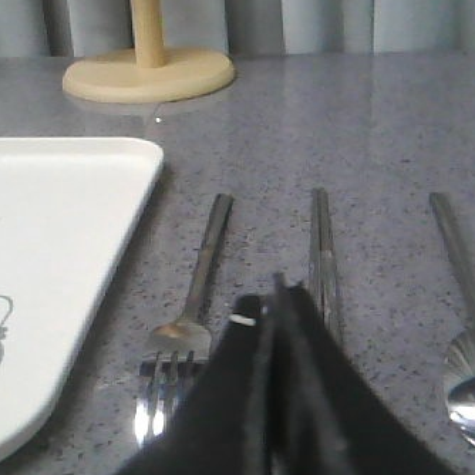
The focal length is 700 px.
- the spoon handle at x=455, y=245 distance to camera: 330 millimetres
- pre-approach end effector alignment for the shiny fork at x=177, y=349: 36 millimetres to the left and 90 millimetres down
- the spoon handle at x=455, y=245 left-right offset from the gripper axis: 86 millimetres to the right
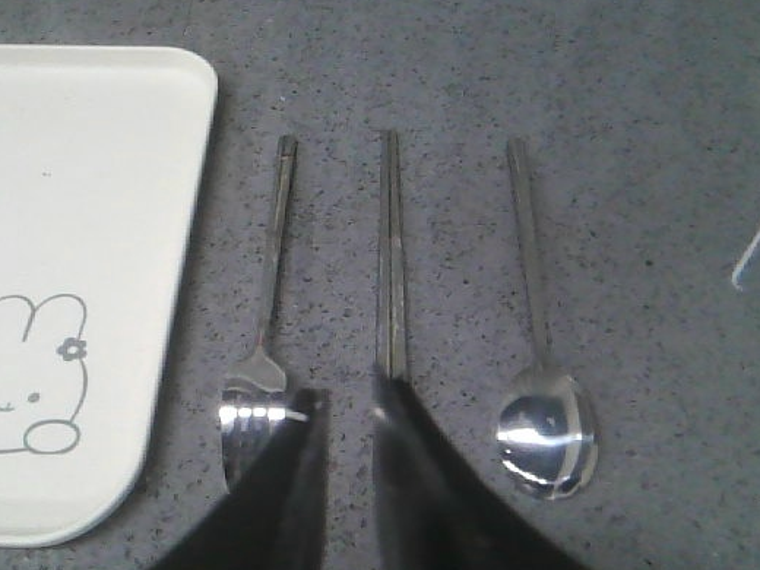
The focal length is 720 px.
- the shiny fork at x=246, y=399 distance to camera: 282 millimetres
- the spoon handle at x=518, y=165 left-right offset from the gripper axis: 83 millimetres to the right
